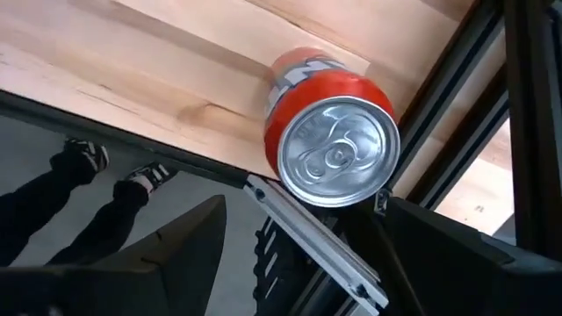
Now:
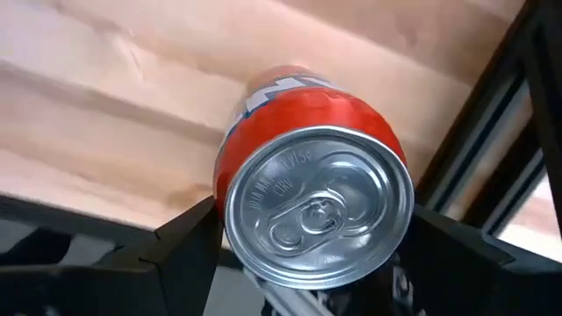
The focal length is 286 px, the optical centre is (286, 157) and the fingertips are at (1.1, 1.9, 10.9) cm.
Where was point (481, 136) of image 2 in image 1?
[460, 68]
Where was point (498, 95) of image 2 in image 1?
[476, 33]
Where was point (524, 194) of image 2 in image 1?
[491, 132]
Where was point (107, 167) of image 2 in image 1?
[125, 78]
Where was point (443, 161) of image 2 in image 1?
[426, 91]
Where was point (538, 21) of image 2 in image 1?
out of view
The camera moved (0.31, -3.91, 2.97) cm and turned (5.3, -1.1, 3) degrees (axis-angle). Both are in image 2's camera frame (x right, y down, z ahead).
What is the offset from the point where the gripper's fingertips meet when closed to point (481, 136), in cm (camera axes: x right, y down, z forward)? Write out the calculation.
Same point in image 1: (460, 68)
Lens distortion: small
Corrected for the turn = (460, 68) rotated by (-5.3, 1.1, -3) degrees = (459, 87)
Disparity in y = 87 - 136 = -49 px
Pixels from centre = 87 - 157 = -70 px
Depth = (focal length * move down - pixels from centre * move ahead) / disparity = (286 * (-3.91) - (-70) * 2.97) / (-49) = (-1118.26 - (-207.9)) / (-49) = -910.36 / (-49) = 18.6 cm
Right of the camera: about 12.9 cm
Down from the camera: about -1.4 cm
Offset = (right, down, depth) - fingertips = (12.9, -1.4, 18.6) - (1.1, 1.9, 10.9) = (11.8, -3.3, 7.7) cm
If I closed now, would that point be between the fingertips? no
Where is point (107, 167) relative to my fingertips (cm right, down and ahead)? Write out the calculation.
Same point in image 1: (125, 78)
Lens distortion: small
Corrected for the turn = (125, 78) rotated by (-5.3, 1.1, -3) degrees = (132, 115)
Disparity in y = 115 - 167 = -52 px
Pixels from centre = 115 - 157 = -42 px
Depth = (focal length * move down - pixels from centre * move ahead) / disparity = (286 * (-3.91) - (-42) * 2.97) / (-52) = (-1118.26 - (-124.74)) / (-52) = -993.52 / (-52) = 19.1 cm
Right of the camera: about -12.1 cm
Down from the camera: about 0.6 cm
Offset = (right, down, depth) - fingertips = (-12.1, 0.6, 19.1) - (1.1, 1.9, 10.9) = (-13.2, -1.3, 8.2) cm
If I closed now, would that point be between the fingertips? no
